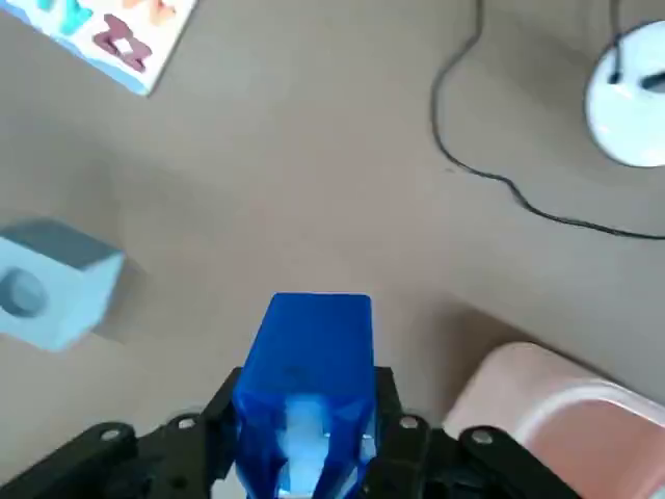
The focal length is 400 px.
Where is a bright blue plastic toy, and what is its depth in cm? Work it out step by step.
Pixel: (303, 395)
Edges: (234, 397), (374, 393)
Size in pixels = sqrt((374 - 234)^2 + (397 - 393)^2) = 140 px
Actual size: about 4.3 cm
Depth = focal length * actual size / size in pixels = 400 * 4.3 / 140 = 12.3 cm
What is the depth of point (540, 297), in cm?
46.2
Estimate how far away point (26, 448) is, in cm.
50.1
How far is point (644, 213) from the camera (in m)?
0.440
